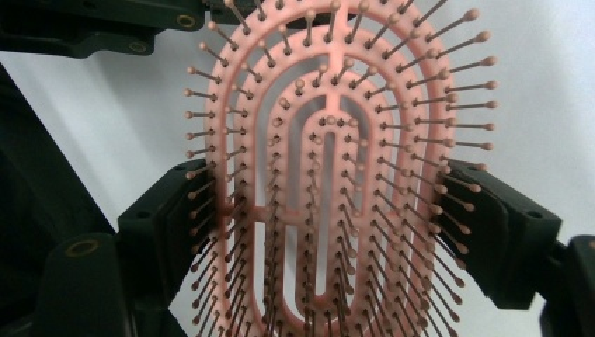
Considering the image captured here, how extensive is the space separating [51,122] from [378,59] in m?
0.144

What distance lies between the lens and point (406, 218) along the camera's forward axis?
0.085m

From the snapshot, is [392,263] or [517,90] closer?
[392,263]

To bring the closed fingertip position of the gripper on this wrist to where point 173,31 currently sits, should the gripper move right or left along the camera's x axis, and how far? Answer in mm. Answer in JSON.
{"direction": "left", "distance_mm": 59}

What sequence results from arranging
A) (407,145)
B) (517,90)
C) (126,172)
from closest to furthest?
(407,145) → (517,90) → (126,172)

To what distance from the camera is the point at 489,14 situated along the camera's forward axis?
11.2 cm

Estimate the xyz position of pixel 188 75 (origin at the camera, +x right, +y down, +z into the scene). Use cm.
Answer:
(-4.5, -3.9, 12.6)

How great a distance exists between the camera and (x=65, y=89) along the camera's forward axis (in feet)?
0.432

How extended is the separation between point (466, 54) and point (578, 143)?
0.059 meters

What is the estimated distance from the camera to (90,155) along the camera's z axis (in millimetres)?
138

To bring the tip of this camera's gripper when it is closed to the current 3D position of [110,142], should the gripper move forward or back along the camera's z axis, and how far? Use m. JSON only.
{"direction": "forward", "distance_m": 0.024}

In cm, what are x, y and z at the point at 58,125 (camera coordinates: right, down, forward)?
(-10.7, -2.0, 13.6)

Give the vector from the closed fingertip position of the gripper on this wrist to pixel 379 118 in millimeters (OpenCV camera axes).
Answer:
(14, -22, -30)

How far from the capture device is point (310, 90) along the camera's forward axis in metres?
0.083

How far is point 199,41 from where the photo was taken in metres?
0.120

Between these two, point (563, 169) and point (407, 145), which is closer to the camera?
point (407, 145)

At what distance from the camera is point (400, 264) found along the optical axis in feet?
0.280

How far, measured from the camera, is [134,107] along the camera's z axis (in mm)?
131

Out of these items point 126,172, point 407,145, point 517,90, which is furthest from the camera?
point 126,172

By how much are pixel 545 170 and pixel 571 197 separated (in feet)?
0.056

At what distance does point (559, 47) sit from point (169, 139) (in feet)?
0.522

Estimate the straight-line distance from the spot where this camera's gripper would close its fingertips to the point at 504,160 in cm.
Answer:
7.9

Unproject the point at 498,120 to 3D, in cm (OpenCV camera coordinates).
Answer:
(8.1, -2.0, 12.1)

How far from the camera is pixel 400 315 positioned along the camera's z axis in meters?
0.087

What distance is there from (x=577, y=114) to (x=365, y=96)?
0.324 feet

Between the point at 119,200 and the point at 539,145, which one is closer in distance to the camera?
the point at 539,145
